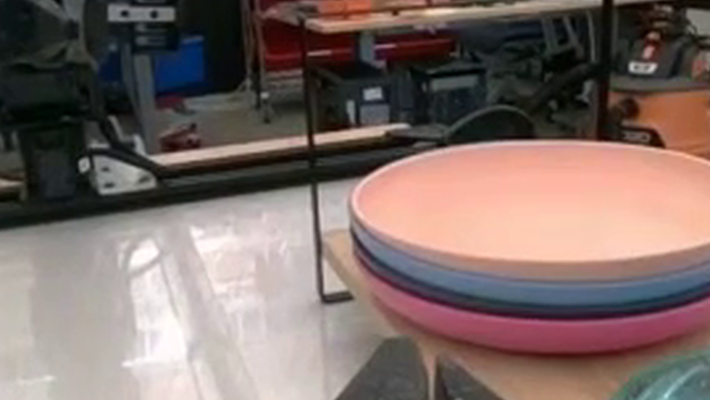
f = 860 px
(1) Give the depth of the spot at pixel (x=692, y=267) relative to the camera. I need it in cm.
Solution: Approximately 34.5 centimetres.
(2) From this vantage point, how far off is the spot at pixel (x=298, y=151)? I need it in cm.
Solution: The camera is 82.0 centimetres from the spot at pixel (x=298, y=151).
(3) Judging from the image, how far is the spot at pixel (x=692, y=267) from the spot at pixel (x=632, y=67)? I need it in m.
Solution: 2.966 metres
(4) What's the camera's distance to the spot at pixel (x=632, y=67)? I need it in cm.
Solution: I'd say 313.4 centimetres.
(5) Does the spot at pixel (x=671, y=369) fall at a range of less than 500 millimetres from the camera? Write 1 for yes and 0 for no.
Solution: 1
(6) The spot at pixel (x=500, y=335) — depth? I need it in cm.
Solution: Maybe 35.8 centimetres.
